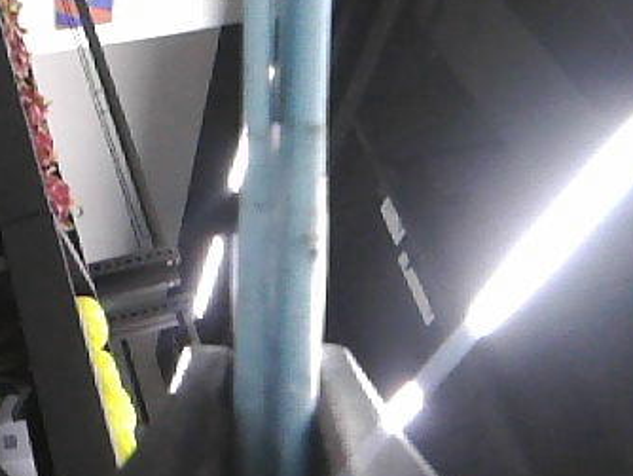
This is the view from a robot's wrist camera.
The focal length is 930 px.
How far do you reckon the pale blue handle at 275,103 is from the surface at 268,361 in mm? A rough figure will do. Tell me briefly. It's about 31 mm.
Please report the distance between the lens and the surface at 268,361. [mm] A rough figure will do. Tell me briefly. I'd estimate 109 mm.
Is the separation between the pale blue handle at 275,103 and the camera under 47 mm? No
